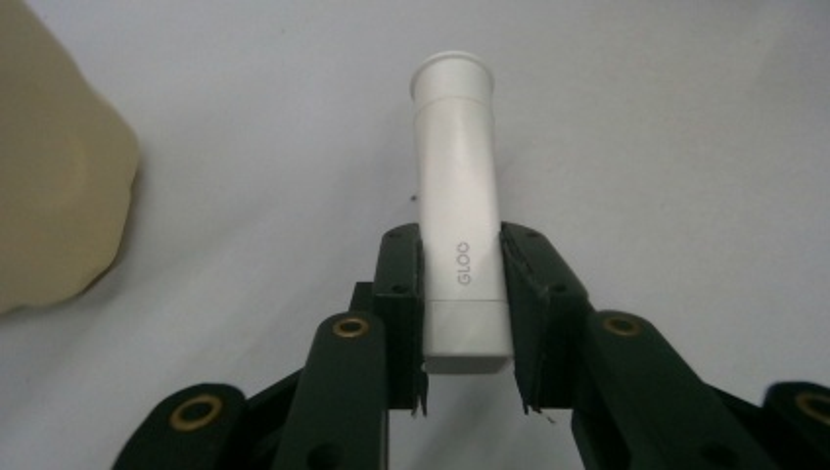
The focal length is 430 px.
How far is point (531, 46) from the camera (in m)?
0.20
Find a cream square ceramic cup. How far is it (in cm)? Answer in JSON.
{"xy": [67, 140], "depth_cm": 13.0}
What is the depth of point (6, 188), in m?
0.11
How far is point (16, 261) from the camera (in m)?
0.12
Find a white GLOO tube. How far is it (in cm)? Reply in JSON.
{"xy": [468, 345], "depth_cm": 8.1}
